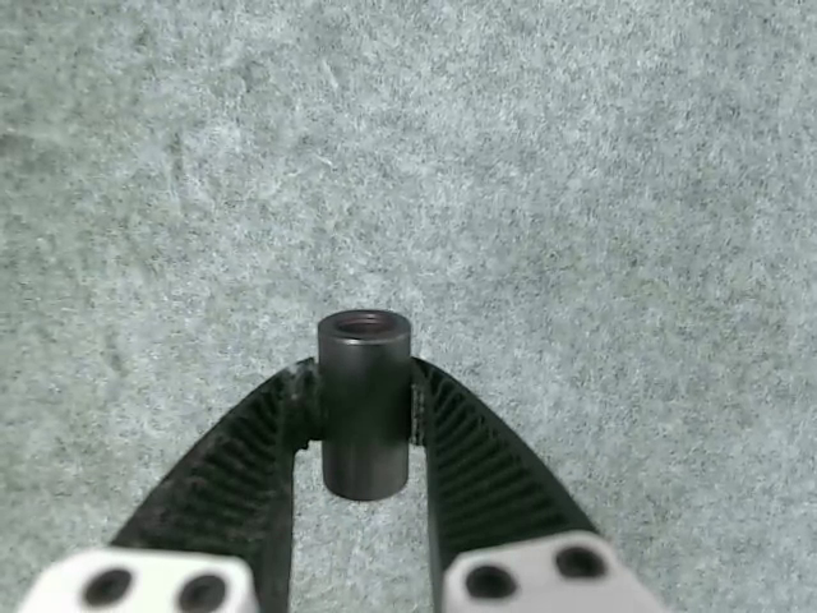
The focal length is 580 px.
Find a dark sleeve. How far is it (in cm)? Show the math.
Position in the image: (365, 404)
Endpoints: (365, 310), (365, 499)
Size in the image = 499 - 310 = 189 px
Real size ≈ 4.3 cm
Distance from the camera = focal length × real size / size in the image = 580 × 4.3 / 189 = 13.2 cm
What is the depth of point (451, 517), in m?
0.088
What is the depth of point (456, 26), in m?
0.200
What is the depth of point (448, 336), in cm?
21.8
